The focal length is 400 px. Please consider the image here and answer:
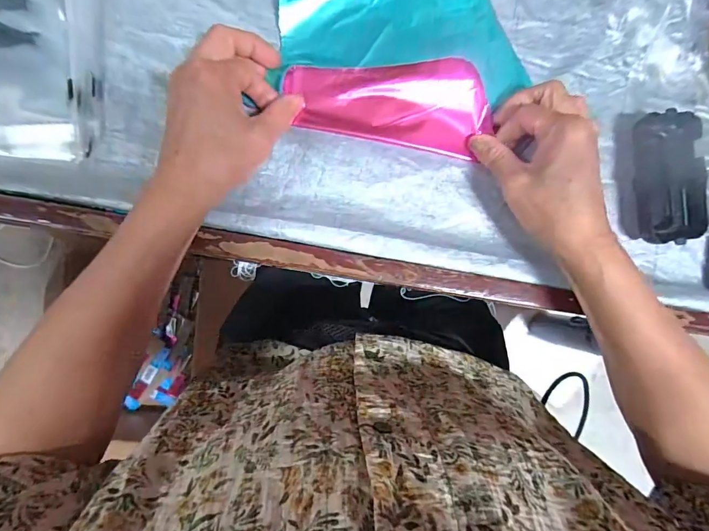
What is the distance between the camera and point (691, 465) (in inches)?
11.13

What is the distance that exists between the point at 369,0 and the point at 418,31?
0.048 m

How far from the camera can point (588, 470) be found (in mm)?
298

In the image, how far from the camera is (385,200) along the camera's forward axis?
0.354 meters

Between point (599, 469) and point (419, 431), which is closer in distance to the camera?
point (419, 431)

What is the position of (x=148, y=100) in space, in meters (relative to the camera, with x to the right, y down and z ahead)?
(-0.174, -0.138, 0.335)

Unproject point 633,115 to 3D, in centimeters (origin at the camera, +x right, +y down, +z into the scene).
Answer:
(24.8, -13.2, 37.2)

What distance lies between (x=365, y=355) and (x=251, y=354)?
0.132 m

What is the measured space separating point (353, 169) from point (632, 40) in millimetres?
273

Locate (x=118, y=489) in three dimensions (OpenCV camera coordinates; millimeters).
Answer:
(-127, 120, 204)

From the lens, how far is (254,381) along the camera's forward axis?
32.5 centimetres

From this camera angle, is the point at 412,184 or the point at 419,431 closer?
the point at 419,431

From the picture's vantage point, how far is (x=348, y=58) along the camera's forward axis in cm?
35.2

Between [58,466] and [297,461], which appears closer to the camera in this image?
[297,461]

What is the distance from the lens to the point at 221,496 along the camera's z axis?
0.626 feet

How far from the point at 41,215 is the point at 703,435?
0.510 meters

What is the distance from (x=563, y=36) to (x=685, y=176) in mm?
164

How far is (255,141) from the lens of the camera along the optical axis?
0.299 metres

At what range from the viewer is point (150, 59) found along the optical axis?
0.336 m

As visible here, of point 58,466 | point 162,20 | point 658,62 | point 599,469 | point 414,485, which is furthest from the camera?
point 658,62

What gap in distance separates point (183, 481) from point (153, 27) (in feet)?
1.142

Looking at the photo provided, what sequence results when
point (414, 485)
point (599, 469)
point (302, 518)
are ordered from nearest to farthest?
point (302, 518) → point (414, 485) → point (599, 469)

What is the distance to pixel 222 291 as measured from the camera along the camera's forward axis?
84.4 cm
